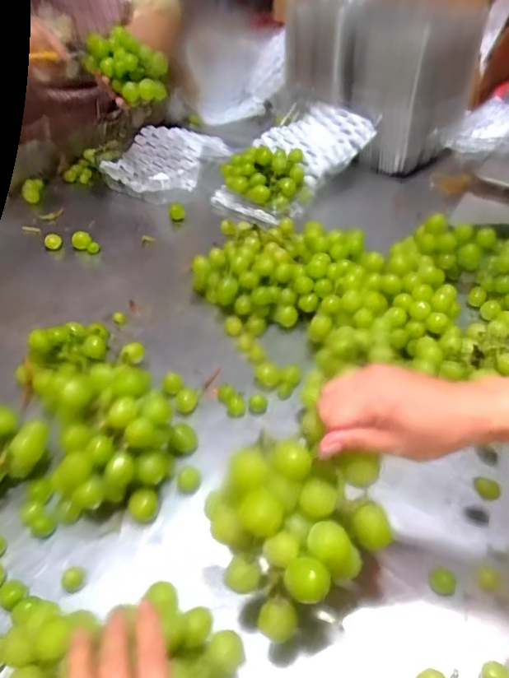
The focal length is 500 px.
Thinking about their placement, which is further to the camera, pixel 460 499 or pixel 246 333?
pixel 246 333

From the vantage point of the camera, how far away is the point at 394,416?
329mm

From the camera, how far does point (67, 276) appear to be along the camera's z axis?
805 mm

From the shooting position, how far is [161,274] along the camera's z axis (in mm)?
800

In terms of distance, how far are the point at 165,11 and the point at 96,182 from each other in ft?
1.273

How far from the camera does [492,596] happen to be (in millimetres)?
429

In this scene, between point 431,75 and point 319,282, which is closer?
point 319,282

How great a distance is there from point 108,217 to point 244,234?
28.6 cm

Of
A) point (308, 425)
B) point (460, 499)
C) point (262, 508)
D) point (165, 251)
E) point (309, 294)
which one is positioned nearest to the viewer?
point (262, 508)

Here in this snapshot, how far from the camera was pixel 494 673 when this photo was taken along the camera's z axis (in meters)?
0.379

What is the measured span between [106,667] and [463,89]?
1.229 metres

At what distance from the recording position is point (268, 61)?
3.066 ft

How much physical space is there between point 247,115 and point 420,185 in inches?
16.60

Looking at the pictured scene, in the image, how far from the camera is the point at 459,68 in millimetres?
1053

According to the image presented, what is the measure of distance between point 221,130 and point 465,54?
1.796 ft

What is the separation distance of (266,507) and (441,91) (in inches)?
44.36

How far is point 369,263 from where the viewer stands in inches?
25.46

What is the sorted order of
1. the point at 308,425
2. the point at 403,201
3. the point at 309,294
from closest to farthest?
the point at 308,425
the point at 309,294
the point at 403,201

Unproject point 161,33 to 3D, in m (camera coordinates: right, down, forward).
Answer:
(-0.196, -0.642, 1.052)

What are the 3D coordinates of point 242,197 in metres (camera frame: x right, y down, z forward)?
(-0.020, -0.233, 0.825)

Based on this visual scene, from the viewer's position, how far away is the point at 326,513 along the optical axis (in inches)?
13.57

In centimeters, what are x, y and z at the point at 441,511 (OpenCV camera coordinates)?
(17.6, 16.2, 47.1)

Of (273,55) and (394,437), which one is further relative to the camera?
(273,55)
